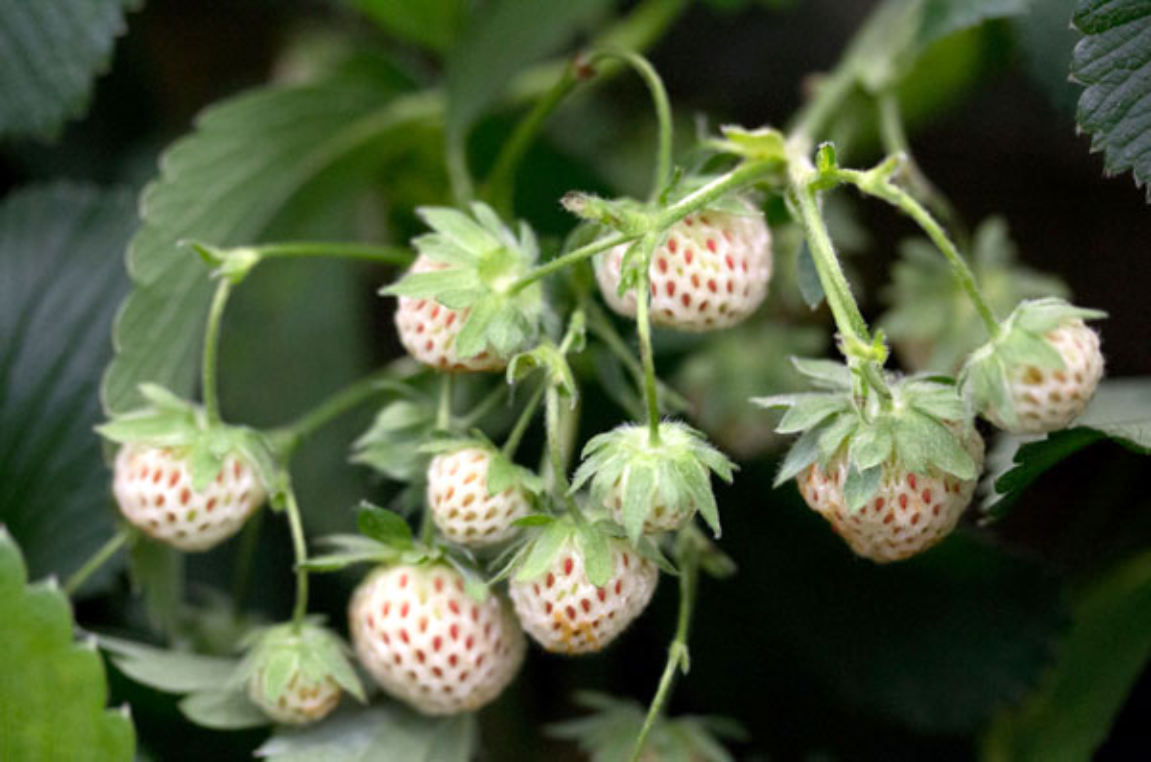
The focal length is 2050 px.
Need the fruit cluster at column 632, row 467's length. Roughly is fine. Don't use digits.
=> Fourteen centimetres.
Measure the green stem at column 647, row 336 for me, longest side. Roughly is fine. Don't use digits.
=> Three centimetres.
How long is the green calyx at column 873, row 428 physically? Roughly is fine. Don't use digits.
=> Three centimetres.
Work out whether the green stem at column 647, row 336 or the serrated green leaf at column 236, row 208 is the more distant one.
=> The serrated green leaf.
